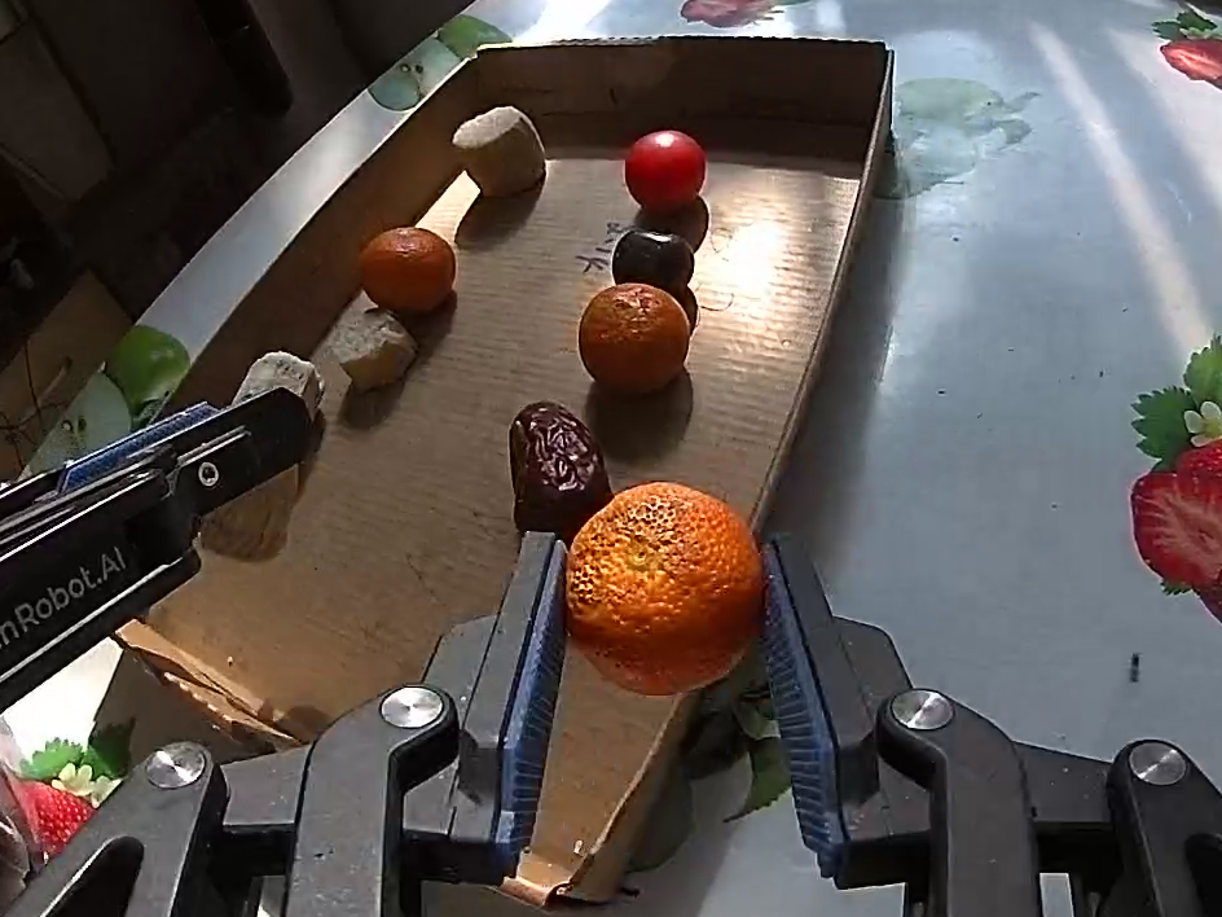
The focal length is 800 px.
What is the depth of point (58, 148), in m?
1.44
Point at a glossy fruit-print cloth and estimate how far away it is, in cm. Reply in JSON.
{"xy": [1121, 259], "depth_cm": 23.2}
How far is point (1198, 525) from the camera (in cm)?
16.9
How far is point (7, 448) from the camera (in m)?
1.20
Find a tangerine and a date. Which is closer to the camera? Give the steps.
Tangerine: pixel (664, 586), depth ≈ 10.7 cm
Date: pixel (558, 453), depth ≈ 19.9 cm
Compare the depths: 10.7 < 19.9
Closer: tangerine
